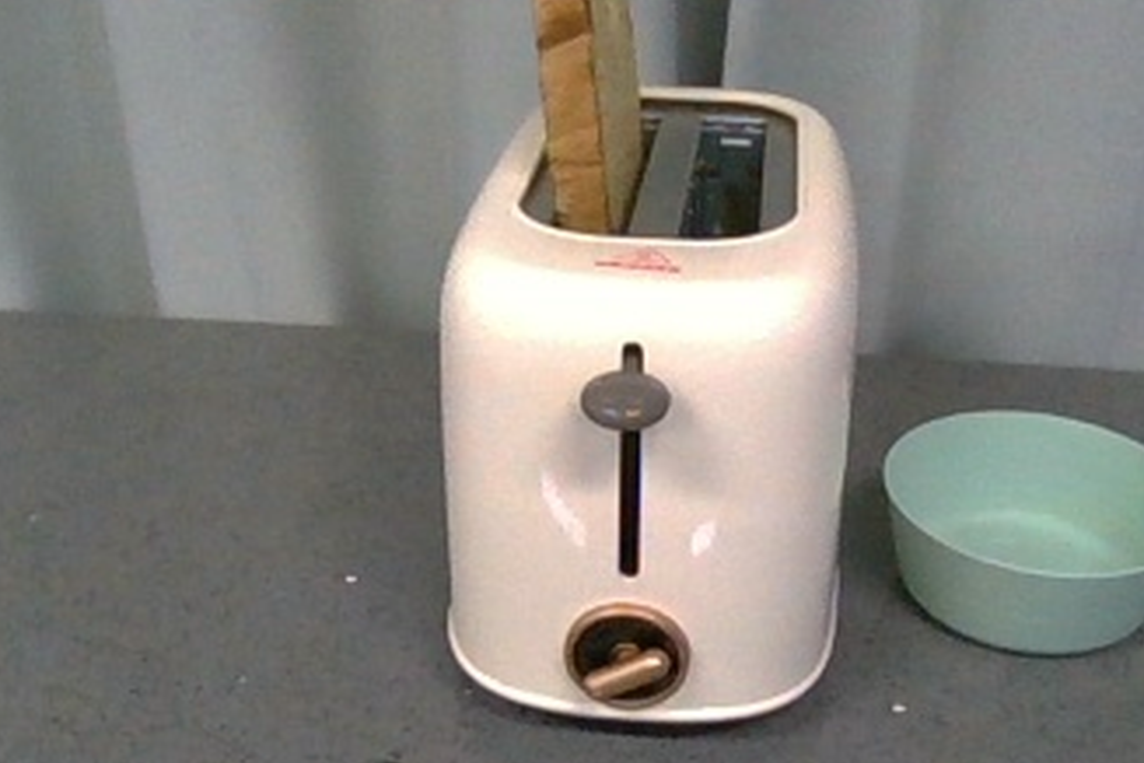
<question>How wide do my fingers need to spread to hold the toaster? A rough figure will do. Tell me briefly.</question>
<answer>120 mm</answer>
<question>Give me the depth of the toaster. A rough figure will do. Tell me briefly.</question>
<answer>It's 373 mm away.</answer>
